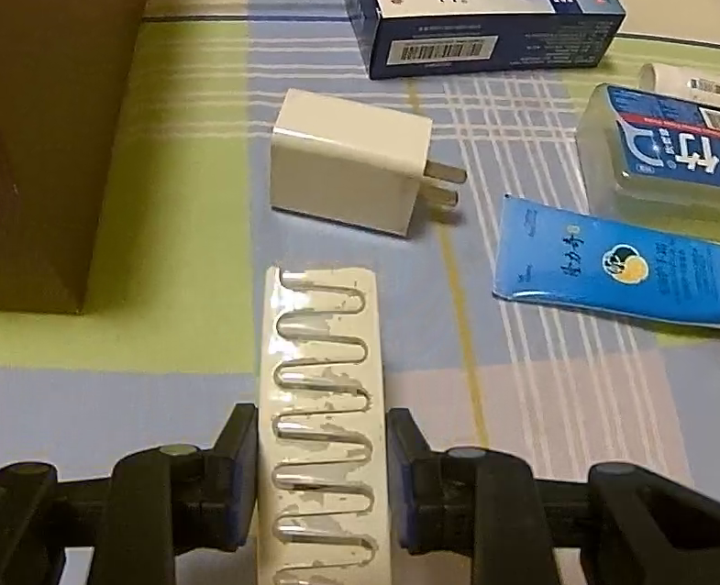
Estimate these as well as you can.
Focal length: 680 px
Prompt: For this image, determine the depth of the white blister strip located at column 322, row 406.
Response: 144 mm.

Prompt: What distance separates point column 102, row 445 from the camera?
Response: 202 mm.

Prompt: How far does point column 388, row 336 lie from the point of view of this shot?
Response: 232 mm.

